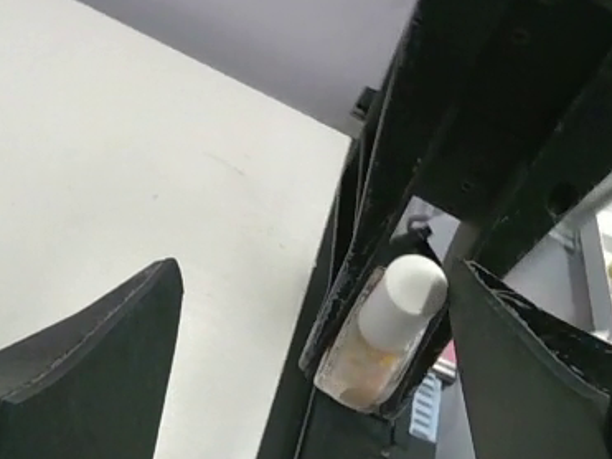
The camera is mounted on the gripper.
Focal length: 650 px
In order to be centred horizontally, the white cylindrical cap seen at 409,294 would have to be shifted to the left.
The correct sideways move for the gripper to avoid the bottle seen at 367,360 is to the left.
